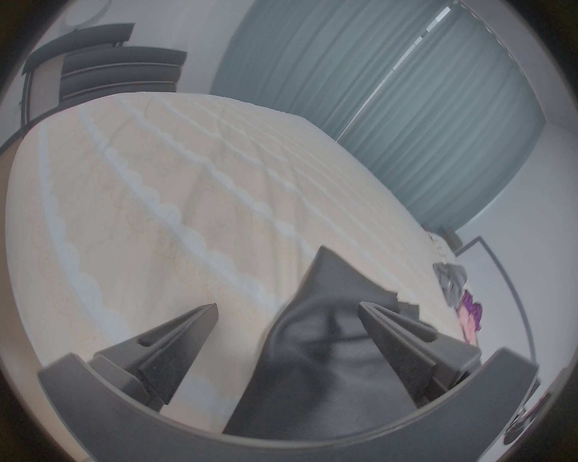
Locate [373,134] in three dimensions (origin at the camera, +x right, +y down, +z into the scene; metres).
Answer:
(0.770, -0.872, 1.167)

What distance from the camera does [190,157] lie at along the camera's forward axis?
15.1 centimetres

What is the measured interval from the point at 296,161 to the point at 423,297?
17.09 inches

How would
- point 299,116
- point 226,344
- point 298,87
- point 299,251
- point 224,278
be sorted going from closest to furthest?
point 226,344 → point 224,278 → point 299,251 → point 299,116 → point 298,87

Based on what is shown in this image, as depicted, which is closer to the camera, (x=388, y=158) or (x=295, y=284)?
(x=295, y=284)

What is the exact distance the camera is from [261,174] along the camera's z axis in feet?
0.68

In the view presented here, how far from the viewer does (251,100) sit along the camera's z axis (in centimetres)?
133.4

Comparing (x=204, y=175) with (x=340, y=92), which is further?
(x=340, y=92)

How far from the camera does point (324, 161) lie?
438 millimetres

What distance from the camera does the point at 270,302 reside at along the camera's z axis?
11.1 cm

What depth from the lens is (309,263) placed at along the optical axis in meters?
0.16

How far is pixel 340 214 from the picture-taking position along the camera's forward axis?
26.8cm

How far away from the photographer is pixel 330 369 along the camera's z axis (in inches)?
3.40

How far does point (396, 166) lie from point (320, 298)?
5.374 feet

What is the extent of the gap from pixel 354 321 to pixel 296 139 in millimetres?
490

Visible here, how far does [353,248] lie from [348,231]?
0.114ft

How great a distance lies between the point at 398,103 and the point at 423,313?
1597 millimetres

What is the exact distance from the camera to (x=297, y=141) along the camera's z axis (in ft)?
1.39

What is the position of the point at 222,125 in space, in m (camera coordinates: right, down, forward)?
(-0.121, -0.196, 0.243)

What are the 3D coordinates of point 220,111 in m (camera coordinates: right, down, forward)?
(-0.154, -0.272, 0.285)

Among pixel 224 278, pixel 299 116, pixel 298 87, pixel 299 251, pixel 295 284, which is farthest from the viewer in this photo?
pixel 298 87

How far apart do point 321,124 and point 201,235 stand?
1584 millimetres

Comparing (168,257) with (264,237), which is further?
(264,237)
